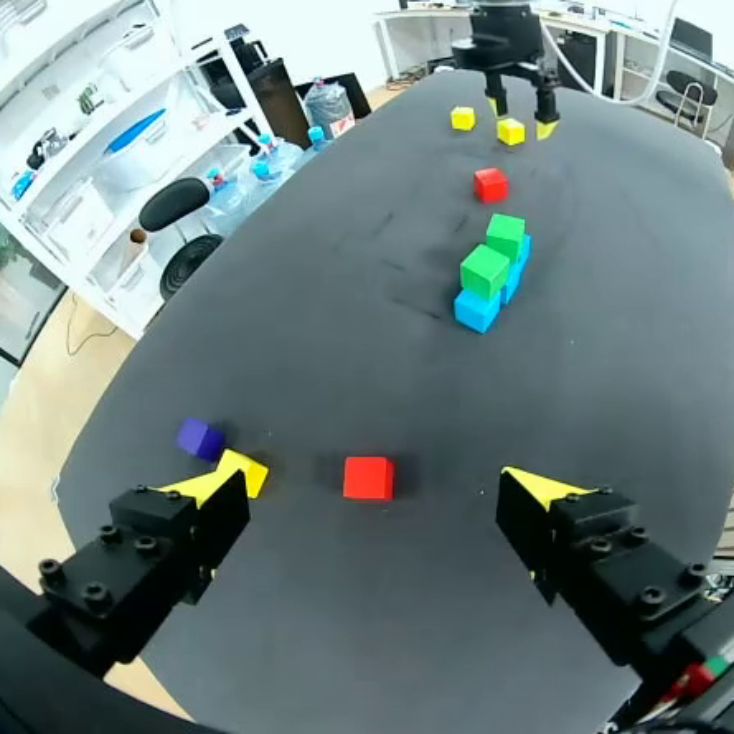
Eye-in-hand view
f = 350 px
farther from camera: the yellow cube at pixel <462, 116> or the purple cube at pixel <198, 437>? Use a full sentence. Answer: Between the purple cube at pixel <198, 437> and the yellow cube at pixel <462, 116>, the one that lies farther from the camera is the yellow cube.
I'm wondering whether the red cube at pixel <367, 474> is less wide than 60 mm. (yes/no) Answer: yes
